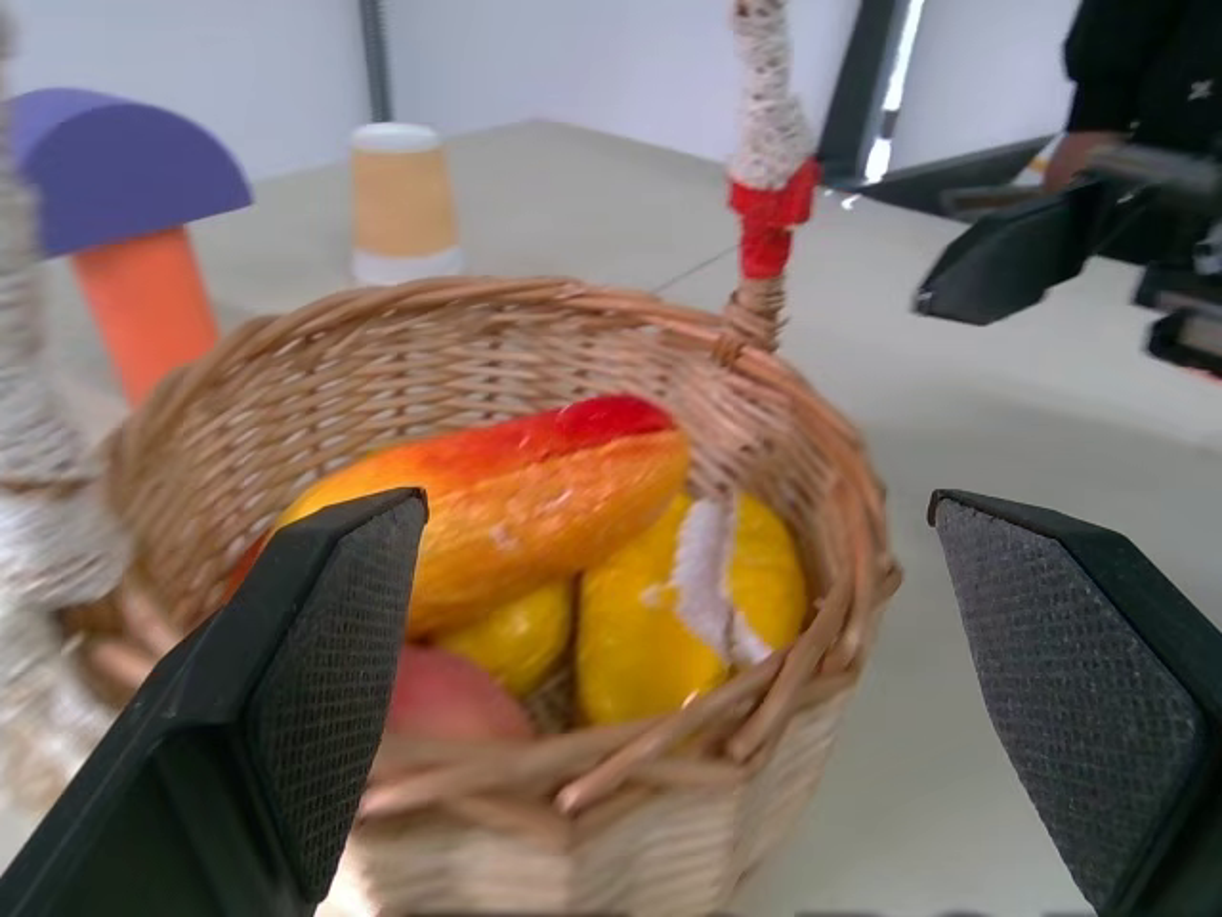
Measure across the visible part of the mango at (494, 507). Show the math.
Actual size ≈ 5.0 cm
Edges: (459, 433), (534, 589)
Size in pixels = √((534 - 459)² + (589 - 433)²) = 173 px
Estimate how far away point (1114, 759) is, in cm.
6.7
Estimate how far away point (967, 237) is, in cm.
18.6
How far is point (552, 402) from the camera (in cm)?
28.2
